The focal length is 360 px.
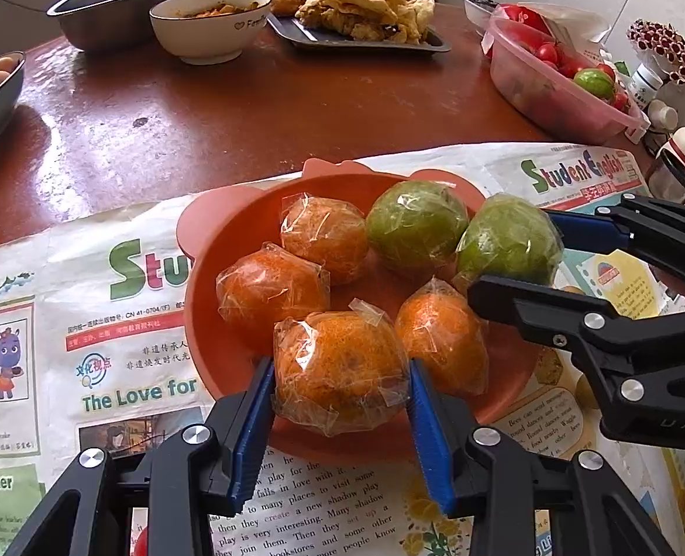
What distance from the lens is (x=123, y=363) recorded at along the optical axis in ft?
0.43

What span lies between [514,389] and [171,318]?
148 millimetres

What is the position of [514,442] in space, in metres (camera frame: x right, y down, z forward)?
(0.040, 0.039, 0.071)

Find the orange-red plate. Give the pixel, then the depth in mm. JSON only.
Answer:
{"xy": [217, 237], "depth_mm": 143}

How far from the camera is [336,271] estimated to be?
0.15m

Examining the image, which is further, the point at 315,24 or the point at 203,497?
the point at 315,24

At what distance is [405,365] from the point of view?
109mm

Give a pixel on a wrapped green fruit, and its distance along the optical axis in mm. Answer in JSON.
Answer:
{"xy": [416, 225], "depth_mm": 138}

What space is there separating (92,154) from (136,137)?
3.4cm

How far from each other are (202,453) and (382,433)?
71 mm

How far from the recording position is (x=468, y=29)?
0.47m

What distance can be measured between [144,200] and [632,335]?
0.23 meters

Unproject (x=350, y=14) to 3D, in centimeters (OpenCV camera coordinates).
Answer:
(1.0, -29.3, 32.3)

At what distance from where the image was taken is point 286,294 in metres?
0.12

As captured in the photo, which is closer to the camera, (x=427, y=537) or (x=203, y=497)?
(x=203, y=497)

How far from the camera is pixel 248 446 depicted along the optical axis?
0.08 metres

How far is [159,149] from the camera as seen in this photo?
206mm

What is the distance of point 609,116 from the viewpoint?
24.2cm

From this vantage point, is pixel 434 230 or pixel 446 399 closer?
pixel 446 399
